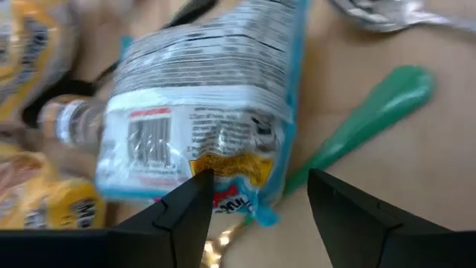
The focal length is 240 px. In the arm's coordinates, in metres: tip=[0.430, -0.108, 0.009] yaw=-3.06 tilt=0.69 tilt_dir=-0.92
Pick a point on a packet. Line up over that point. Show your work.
Packet: at (201, 120)
Spot straight below the gripper: (262, 178)
Error right in the image ≈ -0.016 m
Error up in the image ≈ 0.021 m
Image right, in the arm's axes = (cos(yaw), sin(yaw)) = (cos(-3.06), sin(-3.06)) = (-0.997, -0.082)
Image up, in the arm's axes = (-sin(yaw), cos(yaw)) = (0.082, -0.997)
Move = error right × image right + error up × image up = -0.016 × (-0.997, -0.082) + 0.021 × (0.082, -0.997) = (0.018, -0.020) m
Goal = tip + move = (0.430, -0.108) + (0.018, -0.020) = (0.448, -0.128) m
Length of the move = √(0.018² + (-0.020)²) = 0.027 m
Lined up before moving (within 0.02 m)? 0.027 ≥ 0.02, so no
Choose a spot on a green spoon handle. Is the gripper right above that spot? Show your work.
Green spoon handle: at (364, 120)
Spot straight below the gripper: (262, 178)
Error right in the image ≈ 0.045 m
Error up in the image ≈ 0.027 m
Image right, in the arm's axes = (cos(yaw), sin(yaw)) = (cos(-3.06), sin(-3.06)) = (-0.997, -0.082)
Image up, in the arm's axes = (-sin(yaw), cos(yaw)) = (0.082, -0.997)
Move = error right × image right + error up × image up = 0.045 × (-0.997, -0.082) + 0.027 × (0.082, -0.997) = (-0.043, -0.031) m
Goal = tip + move = (0.430, -0.108) + (-0.043, -0.031) = (0.387, -0.139) m
Length of the move = √((-0.043)² + (-0.031)²) = 0.053 m
Lined up (within 0.02 m)? 0.053 ≥ 0.02, so no
